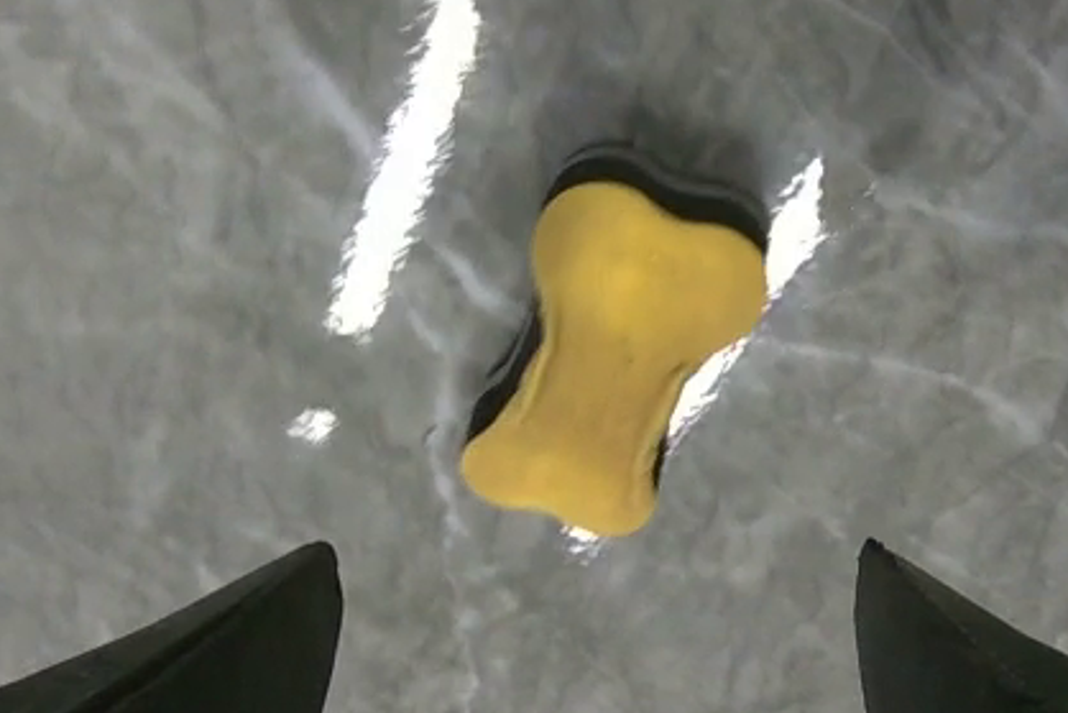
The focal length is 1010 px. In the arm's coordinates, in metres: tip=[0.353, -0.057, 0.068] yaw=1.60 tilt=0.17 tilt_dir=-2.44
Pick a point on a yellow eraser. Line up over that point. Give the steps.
Yellow eraser: pixel (650, 269)
Spot straight below the gripper: (623, 407)
Offset right in the image ≈ 0.005 m
Offset up in the image ≈ 0.028 m
Image right, in the arm's axes = (cos(yaw), sin(yaw)) = (cos(1.60), sin(1.60)) = (-0.029, 1.000)
Image up, in the arm's axes = (-sin(yaw), cos(yaw)) = (-1.000, -0.029)
Move = offset right · image right + offset up · image up = 0.005 · (-0.029, 1.000) + 0.028 · (-1.000, -0.029) = (-0.028, 0.004) m
Goal = tip + move = (0.353, -0.057) + (-0.028, 0.004) = (0.325, -0.053) m
Distance to move = √((-0.028)² + 0.004²) = 0.028 m
Lined up before the move (within 0.02 m)? 0.028 ≥ 0.02, so no
